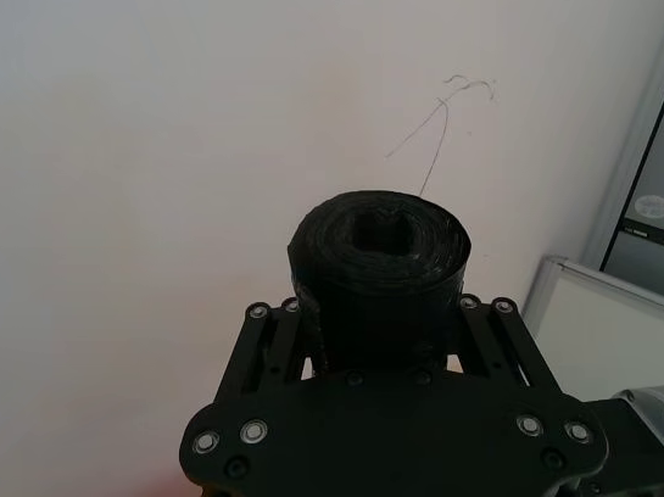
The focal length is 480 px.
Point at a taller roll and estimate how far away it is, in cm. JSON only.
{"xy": [360, 319], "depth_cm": 13.0}
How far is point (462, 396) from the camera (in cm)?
12.1
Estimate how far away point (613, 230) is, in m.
0.93
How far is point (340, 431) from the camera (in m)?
0.11
